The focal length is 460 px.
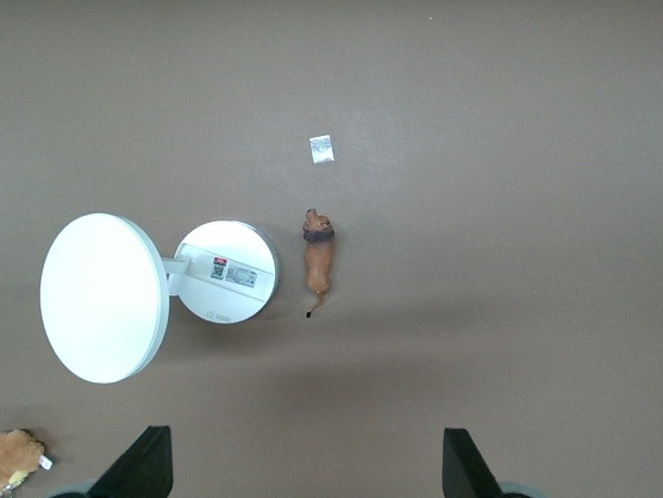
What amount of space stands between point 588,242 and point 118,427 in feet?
2.02

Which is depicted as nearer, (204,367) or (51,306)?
(51,306)

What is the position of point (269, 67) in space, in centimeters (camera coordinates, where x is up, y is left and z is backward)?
(20.8, 7.1, -53.6)

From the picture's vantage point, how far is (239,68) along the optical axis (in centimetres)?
53.7

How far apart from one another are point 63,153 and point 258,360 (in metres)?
0.34

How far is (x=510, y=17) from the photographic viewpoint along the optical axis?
0.53 meters

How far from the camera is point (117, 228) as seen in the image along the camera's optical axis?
0.31 meters

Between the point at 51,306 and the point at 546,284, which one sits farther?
the point at 546,284

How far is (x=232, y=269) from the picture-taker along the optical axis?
524 millimetres

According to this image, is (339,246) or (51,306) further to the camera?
(339,246)

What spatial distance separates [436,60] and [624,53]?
21.6 cm

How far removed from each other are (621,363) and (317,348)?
37.3 centimetres

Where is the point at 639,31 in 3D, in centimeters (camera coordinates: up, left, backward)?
(24.7, -35.1, -52.4)

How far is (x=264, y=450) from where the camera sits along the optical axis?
56.7cm

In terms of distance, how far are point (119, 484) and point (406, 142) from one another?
48.2cm

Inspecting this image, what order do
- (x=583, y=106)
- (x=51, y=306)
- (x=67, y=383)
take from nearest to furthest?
(x=51, y=306)
(x=583, y=106)
(x=67, y=383)

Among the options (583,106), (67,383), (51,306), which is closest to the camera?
(51,306)

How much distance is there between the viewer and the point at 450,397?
0.56m

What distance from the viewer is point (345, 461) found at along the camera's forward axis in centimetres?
56.6

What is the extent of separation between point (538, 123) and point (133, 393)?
0.58 m

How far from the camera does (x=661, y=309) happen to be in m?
0.55

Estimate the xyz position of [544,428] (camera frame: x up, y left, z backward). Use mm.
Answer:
(-222, -264, -557)

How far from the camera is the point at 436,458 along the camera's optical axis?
563 mm
